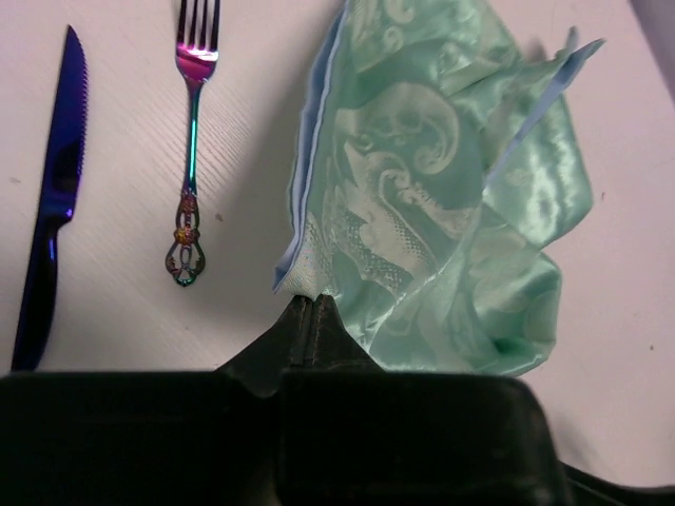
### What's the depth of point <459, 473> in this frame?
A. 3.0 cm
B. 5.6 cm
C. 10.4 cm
A

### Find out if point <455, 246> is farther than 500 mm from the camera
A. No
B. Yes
A

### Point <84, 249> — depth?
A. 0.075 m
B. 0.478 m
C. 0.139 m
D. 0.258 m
D

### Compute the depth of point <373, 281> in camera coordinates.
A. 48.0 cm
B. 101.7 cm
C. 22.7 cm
C

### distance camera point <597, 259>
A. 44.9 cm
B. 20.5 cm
A

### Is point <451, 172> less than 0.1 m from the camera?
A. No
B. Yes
A

